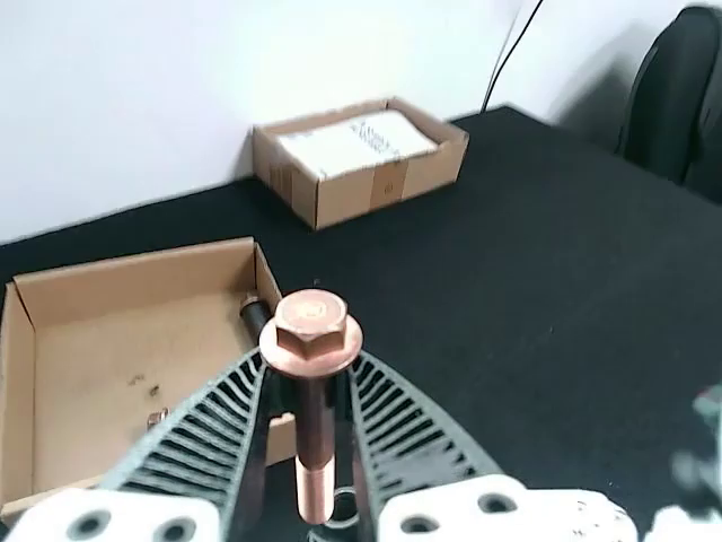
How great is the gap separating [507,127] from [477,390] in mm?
464

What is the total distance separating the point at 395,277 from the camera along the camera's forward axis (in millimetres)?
422

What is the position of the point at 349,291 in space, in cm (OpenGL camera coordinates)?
(0.0, -2.2, -39.8)

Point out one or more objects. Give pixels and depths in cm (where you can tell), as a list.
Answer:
- dark chair (677,92): 73.8 cm
- copper bolt (313,434)

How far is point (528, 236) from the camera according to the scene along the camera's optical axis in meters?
0.51

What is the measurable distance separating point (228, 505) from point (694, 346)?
0.46 meters

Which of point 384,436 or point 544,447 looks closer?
point 384,436

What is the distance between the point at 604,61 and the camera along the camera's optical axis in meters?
0.86

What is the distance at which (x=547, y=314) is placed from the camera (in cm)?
42.1

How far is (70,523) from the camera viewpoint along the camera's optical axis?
68 mm

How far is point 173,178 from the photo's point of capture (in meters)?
0.47

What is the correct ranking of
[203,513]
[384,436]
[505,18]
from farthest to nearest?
[505,18] > [384,436] > [203,513]

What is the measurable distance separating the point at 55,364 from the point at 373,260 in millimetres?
242

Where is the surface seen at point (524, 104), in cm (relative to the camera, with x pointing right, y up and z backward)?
(26.3, 23.9, -77.7)

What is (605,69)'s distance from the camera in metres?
0.88

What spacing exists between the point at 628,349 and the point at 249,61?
401 mm

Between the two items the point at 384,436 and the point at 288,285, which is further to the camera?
the point at 288,285

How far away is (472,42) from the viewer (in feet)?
2.06
